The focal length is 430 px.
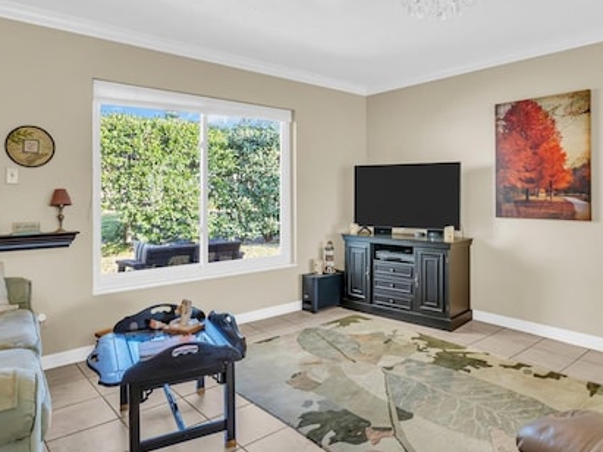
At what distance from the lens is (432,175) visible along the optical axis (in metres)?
4.58

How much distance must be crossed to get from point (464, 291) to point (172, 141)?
3.34 meters

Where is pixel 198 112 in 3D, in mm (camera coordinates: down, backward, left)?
(-1146, -4355, 1013)

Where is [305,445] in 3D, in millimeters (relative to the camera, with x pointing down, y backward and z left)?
(1190, -2444, -34)

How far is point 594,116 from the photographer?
139 inches

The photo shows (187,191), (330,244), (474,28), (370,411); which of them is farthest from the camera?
(330,244)

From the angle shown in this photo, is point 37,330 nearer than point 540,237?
Yes

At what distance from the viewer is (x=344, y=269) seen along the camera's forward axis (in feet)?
17.9

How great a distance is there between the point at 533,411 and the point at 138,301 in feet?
10.6

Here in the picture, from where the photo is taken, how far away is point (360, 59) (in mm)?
4401

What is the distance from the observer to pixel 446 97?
184 inches

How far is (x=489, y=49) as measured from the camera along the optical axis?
3937 mm

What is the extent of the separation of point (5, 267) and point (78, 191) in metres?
0.74

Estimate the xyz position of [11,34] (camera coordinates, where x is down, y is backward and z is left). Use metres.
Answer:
(-1.44, -3.32, 2.15)

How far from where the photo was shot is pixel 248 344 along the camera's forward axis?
13.2 ft

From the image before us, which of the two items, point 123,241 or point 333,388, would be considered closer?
point 333,388

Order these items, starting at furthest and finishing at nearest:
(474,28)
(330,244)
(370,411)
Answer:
(330,244) → (474,28) → (370,411)

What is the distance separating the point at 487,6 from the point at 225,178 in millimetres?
2941

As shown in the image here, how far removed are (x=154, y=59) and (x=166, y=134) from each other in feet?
2.23

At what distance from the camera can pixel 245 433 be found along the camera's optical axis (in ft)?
8.51

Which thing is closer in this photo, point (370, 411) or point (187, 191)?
point (370, 411)

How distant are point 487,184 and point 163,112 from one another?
333 centimetres

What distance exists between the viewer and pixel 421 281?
448 centimetres
